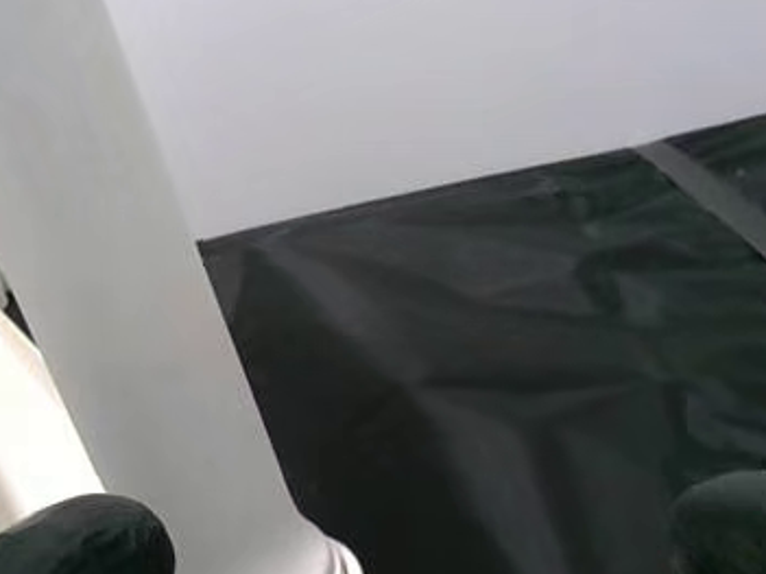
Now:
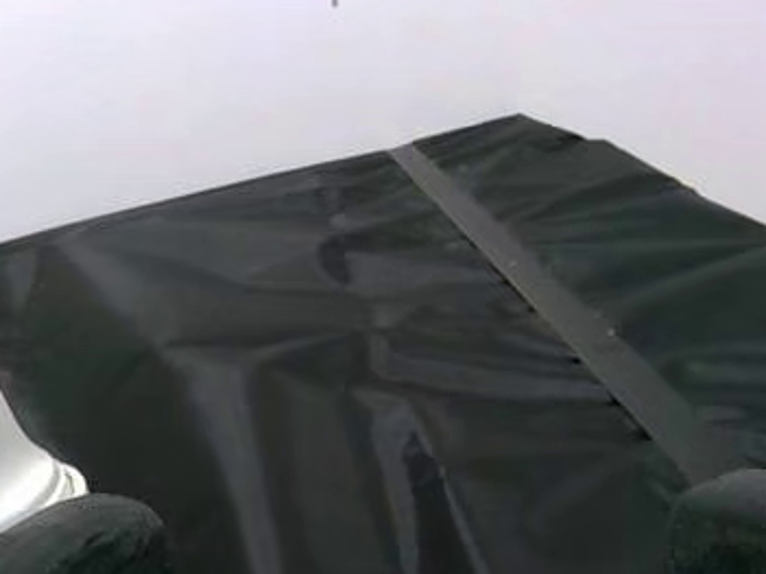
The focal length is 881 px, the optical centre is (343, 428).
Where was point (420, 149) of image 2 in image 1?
[677, 147]
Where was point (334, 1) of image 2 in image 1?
out of view
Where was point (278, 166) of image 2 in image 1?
[507, 165]
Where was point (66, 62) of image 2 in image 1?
[282, 47]
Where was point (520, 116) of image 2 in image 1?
out of view
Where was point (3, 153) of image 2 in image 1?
[208, 147]
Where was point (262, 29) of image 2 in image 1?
[504, 8]
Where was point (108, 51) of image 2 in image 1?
[328, 34]
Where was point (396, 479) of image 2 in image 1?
out of view
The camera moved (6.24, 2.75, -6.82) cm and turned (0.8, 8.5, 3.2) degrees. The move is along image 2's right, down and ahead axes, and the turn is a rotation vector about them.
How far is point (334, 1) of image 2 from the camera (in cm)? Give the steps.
Same point in image 1: out of view, so can't triangulate
Depth by eye ≈ 62.9 cm
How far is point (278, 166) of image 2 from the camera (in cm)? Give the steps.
Same point in image 1: (507, 165)
Lens distortion: small
With the camera's turn undone = (507, 165) rotated by (-0.8, -8.5, -3.2) degrees = (360, 177)
Shift in x = 360 - 278 = 82 px
Pixels from centre = 360 - 343 = 17 px
Depth = (focal length · move right - pixels from centre · move ahead) / shift = (881 · 6.24 - 17 · (-6.82)) / 82 = (5497.44 - (-115.94)) / 82 = 5613.38 / 82 = 68.5 cm
